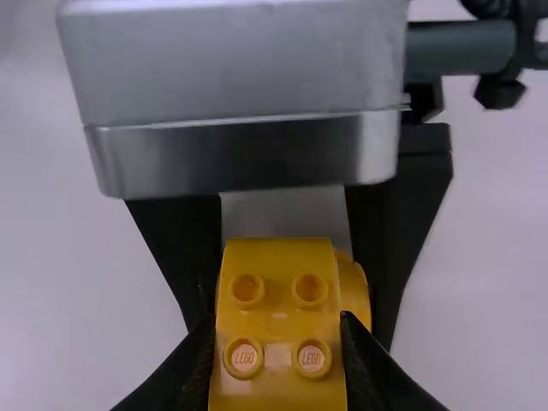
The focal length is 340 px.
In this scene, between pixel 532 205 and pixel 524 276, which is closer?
pixel 524 276

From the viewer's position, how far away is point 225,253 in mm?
101

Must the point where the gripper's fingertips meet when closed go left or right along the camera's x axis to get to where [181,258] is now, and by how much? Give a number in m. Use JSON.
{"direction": "left", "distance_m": 0.031}

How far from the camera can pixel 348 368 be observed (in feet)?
0.265

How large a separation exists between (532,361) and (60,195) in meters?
0.236

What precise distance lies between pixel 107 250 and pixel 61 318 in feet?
0.115

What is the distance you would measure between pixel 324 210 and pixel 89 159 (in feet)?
0.458

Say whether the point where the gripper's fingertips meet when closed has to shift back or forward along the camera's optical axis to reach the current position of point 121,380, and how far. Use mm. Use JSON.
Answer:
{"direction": "forward", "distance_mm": 38}

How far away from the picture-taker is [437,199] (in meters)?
0.099

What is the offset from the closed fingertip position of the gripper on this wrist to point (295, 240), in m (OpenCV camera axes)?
(0.006, -0.025, 0.009)

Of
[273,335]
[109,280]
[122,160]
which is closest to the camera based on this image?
[122,160]

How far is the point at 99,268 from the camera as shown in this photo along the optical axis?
6.27 inches

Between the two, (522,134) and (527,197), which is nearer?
(527,197)

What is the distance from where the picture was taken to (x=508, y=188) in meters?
0.177

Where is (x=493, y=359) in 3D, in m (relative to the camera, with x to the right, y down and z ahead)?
(0.088, 0.060, 0.133)

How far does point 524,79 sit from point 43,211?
1.012 ft

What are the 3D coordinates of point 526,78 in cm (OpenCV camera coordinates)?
(16.9, -8.9, 22.4)

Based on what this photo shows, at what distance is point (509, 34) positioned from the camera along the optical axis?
78 millimetres

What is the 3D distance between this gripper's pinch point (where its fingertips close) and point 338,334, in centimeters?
1.8

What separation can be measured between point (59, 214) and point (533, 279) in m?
0.234

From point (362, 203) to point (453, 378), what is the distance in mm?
81

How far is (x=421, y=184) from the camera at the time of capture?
98 mm

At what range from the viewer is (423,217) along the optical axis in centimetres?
10.2

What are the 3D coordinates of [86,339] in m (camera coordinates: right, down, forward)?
(-0.080, 0.055, 0.142)

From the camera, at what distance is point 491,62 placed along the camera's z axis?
3.16 inches

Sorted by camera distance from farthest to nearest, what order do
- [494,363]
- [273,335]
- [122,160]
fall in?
[494,363]
[273,335]
[122,160]

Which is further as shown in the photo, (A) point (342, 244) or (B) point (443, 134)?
(A) point (342, 244)
